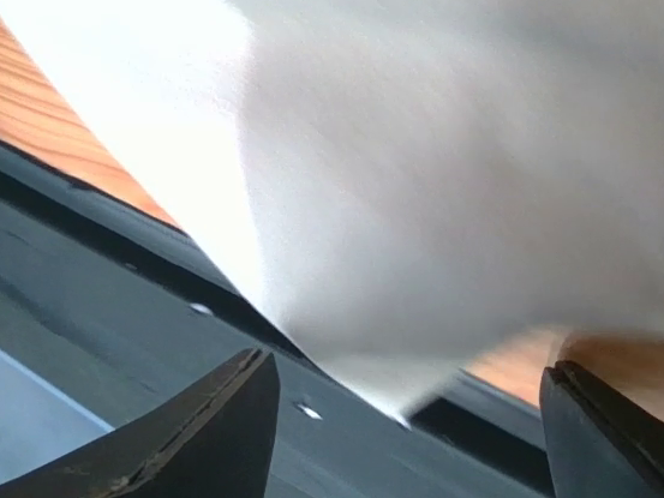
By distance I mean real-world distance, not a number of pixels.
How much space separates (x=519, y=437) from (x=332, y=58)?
0.318ft

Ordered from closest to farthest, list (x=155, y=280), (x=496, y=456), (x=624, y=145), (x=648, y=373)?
1. (x=624, y=145)
2. (x=648, y=373)
3. (x=496, y=456)
4. (x=155, y=280)

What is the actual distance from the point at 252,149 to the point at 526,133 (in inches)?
1.89

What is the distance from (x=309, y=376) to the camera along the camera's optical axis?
21.1 cm

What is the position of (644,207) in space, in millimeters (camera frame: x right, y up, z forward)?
(42, 6, 100)

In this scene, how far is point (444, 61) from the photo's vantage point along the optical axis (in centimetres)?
10.7

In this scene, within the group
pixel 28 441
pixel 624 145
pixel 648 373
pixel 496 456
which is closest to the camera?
pixel 624 145

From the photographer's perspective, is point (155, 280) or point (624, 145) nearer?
point (624, 145)

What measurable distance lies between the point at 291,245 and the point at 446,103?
0.041 m

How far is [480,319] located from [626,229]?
0.104ft

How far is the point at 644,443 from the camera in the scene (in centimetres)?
9.3

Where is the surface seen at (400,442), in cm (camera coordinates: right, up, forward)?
(1.8, -5.0, 19.8)

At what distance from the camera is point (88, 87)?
148mm

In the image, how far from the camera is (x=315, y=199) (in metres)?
0.129

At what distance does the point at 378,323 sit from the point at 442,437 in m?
0.061

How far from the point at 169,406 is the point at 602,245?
67 mm

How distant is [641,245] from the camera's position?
0.103 metres

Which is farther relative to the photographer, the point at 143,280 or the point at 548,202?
the point at 143,280

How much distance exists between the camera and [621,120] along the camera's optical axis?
3.81 inches

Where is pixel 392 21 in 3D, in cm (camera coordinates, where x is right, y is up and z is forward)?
(0.9, 3.2, 10.9)

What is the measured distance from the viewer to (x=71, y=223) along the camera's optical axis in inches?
10.23

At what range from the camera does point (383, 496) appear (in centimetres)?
21.9

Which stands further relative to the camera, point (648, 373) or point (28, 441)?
point (28, 441)
